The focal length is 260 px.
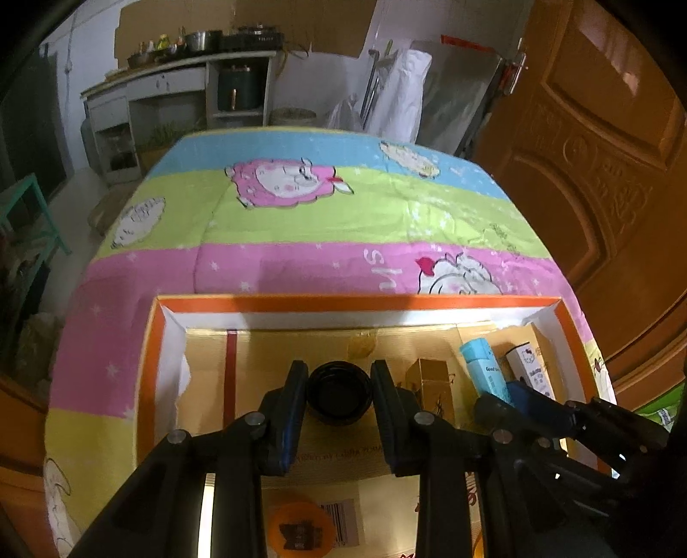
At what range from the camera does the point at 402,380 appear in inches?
5.60

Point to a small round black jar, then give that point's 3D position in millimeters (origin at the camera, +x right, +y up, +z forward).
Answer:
(339, 392), at (0, -44, 119)

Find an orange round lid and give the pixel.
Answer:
(301, 530)

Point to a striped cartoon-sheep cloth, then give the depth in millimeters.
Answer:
[301, 223], 208 millimeters

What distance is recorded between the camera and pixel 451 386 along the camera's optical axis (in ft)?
0.473

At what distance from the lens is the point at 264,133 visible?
31.7cm

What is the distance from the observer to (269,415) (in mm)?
83

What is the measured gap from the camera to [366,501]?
0.097 metres

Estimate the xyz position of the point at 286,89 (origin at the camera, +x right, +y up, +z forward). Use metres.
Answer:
(-0.347, 1.349, 1.262)

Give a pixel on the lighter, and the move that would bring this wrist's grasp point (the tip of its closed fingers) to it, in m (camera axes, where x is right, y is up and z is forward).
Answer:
(483,369), offset (0.080, -0.004, -0.002)

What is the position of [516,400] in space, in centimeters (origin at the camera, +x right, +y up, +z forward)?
(10.5, -6.0, 12.4)

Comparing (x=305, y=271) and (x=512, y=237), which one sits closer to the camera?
(x=305, y=271)

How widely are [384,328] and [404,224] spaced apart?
0.117 metres

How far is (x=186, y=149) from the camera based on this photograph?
10.71 inches

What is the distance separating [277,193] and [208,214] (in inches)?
2.68

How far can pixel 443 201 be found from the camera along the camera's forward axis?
0.279 metres

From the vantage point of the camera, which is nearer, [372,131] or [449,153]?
[449,153]

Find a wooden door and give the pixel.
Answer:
[601,150]

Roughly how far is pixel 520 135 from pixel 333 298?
87.0cm

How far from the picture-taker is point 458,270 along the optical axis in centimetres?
21.0

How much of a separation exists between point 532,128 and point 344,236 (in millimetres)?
783

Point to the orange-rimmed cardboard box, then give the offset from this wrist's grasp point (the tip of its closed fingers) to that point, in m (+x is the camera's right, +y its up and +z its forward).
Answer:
[352,302], offset (0.007, 0.033, 0.006)

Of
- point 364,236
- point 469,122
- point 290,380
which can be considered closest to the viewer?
point 290,380
